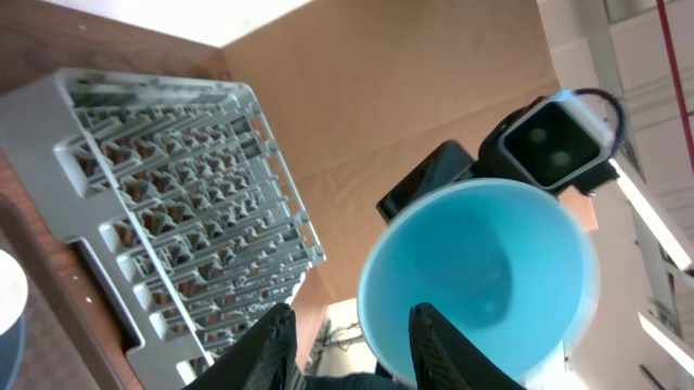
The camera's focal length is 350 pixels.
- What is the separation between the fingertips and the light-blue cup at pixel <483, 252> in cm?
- Measured at the fingertips, my distance to the light-blue cup at pixel <483, 252> is 8.0 centimeters.
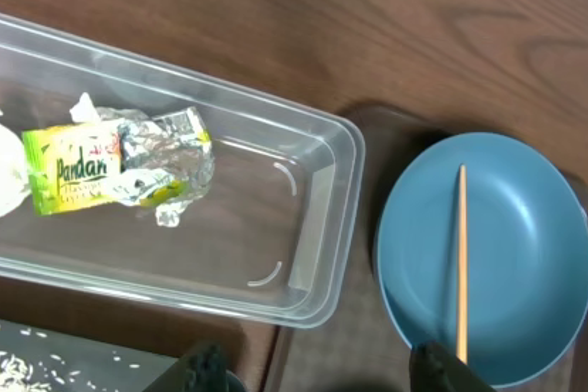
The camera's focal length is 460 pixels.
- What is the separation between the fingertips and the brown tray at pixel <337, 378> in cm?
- Measured at the fingertips, my distance to the brown tray at pixel <337, 378> is 29.3 centimeters.
